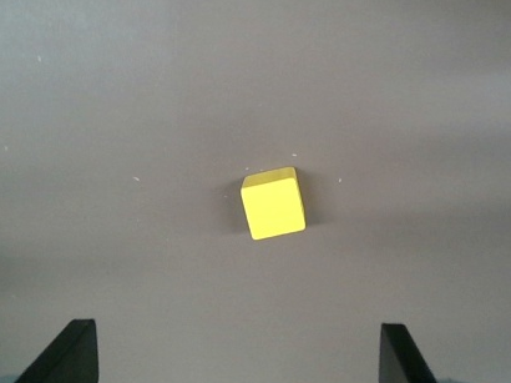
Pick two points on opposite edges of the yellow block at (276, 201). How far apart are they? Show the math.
Real size: about 5.1 cm
Opposite edges: (244, 209), (300, 197)
Apparent size = sqrt((300 - 244)^2 + (209 - 197)^2) = 57 px
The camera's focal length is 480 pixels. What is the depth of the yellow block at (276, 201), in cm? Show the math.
Distance from the camera = focal length * real size / apparent size = 480 * 5.1 / 57 = 42.9 cm
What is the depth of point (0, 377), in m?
0.526
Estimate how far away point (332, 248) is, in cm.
48.5
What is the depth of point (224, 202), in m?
0.478
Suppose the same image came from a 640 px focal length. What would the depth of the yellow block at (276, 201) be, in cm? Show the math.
Distance from the camera = focal length * real size / apparent size = 640 * 5.1 / 57 = 57.3 cm
